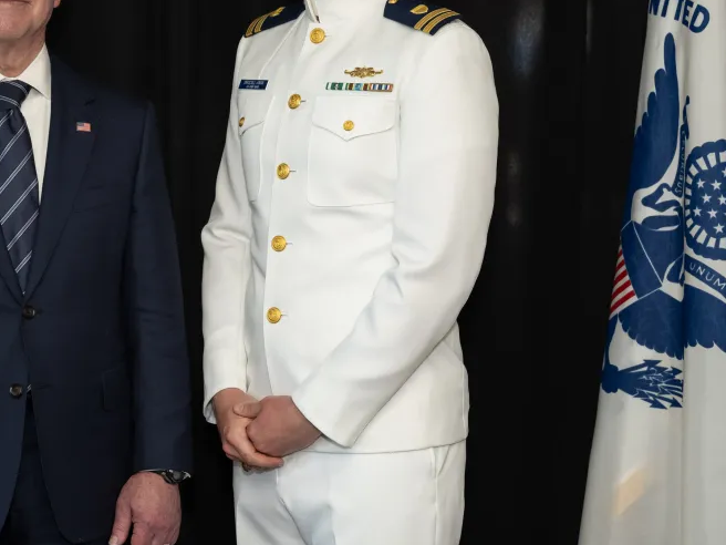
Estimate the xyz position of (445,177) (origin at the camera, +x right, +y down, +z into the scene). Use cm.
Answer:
(13, -15, 191)

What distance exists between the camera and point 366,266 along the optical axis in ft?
6.53

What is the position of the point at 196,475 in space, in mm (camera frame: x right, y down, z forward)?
(-402, 490, 2798)

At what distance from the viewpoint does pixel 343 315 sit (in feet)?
6.54

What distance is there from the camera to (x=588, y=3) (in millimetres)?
2781

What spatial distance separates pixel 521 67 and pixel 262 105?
87 centimetres

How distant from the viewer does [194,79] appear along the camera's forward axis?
9.01 feet

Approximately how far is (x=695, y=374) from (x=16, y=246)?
137 centimetres

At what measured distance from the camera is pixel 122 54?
271 cm

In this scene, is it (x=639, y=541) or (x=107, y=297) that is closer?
(x=107, y=297)

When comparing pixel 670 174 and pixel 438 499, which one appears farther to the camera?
pixel 670 174

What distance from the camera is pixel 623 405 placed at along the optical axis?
2.47 m

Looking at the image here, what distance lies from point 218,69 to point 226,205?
65 centimetres

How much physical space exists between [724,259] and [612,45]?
0.64 metres

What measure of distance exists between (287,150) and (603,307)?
42.8 inches

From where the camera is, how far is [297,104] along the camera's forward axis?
6.74ft

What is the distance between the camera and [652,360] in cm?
245

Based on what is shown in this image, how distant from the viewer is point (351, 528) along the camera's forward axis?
195 cm

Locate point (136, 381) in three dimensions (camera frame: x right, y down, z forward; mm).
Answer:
(-405, 196, 2060)

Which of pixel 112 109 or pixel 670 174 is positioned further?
pixel 670 174

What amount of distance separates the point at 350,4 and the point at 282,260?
48 centimetres
